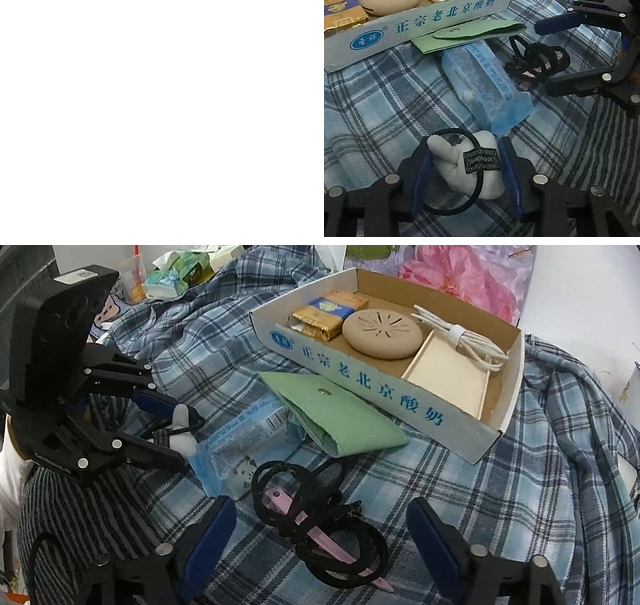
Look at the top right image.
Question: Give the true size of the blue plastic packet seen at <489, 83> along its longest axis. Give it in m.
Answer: My estimate is 0.073 metres.

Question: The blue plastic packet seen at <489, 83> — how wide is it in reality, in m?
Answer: Around 0.039 metres across.

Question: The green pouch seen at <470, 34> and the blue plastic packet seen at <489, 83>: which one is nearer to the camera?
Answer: I'd say the blue plastic packet.

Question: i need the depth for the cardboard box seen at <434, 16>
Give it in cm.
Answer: About 18.1 centimetres.

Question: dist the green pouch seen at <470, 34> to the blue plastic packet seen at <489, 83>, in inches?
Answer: It comes to 1.8 inches.

